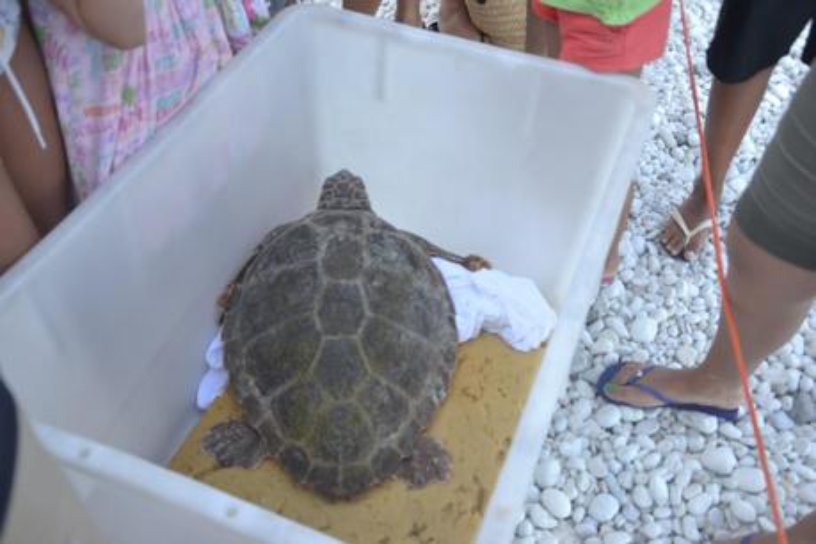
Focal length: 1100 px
- What's the camera's distance to the blue flip flop?
A. 340 centimetres
B. 204 centimetres
- B
- what's the real distance the blue flip flop near (658, 395) to pixel (472, 450)
A. 24 centimetres
B. 39 centimetres
C. 65 centimetres
- B
- How far off is the turtle shell from whoever took this picture?
A. 178 centimetres
B. 335 centimetres
- A
- Guess how far pixel (100, 160) is from the lens.
A. 121 centimetres
B. 263 centimetres
C. 389 centimetres
D. 178 centimetres
- D
- I'm checking: pixel (52, 24) further than 400 centimetres from the camera?
A. Yes
B. No
- B
